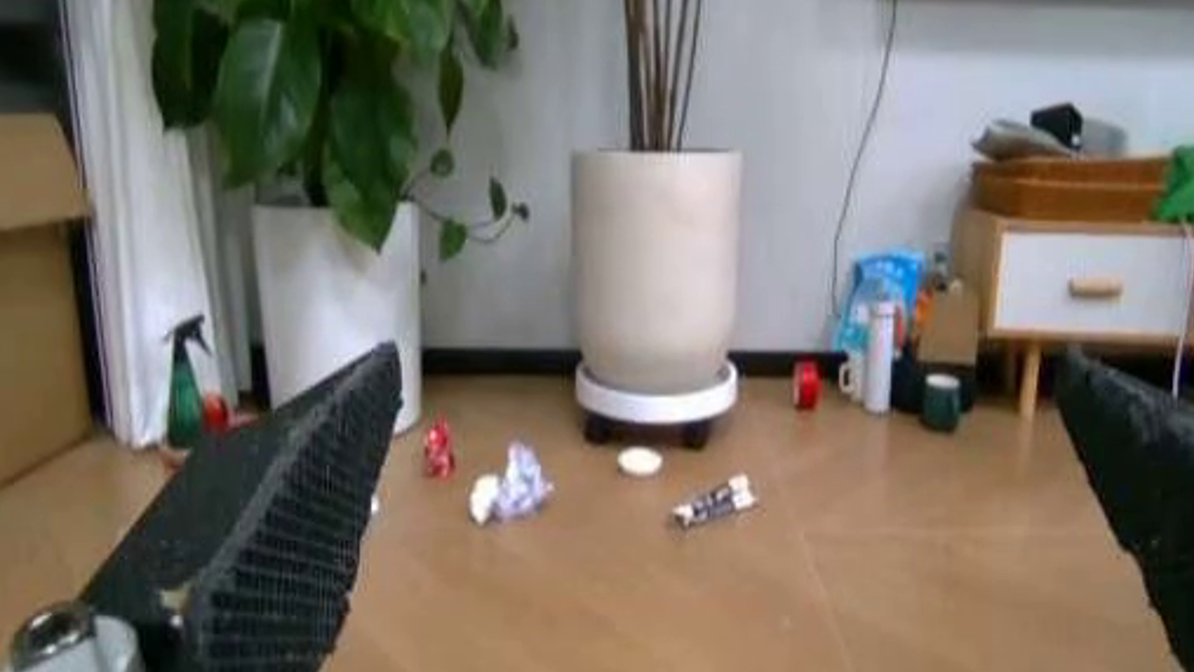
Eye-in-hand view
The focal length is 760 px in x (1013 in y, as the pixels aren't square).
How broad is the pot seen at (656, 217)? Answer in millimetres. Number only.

366

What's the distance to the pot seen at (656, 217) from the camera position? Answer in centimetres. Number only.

160.8

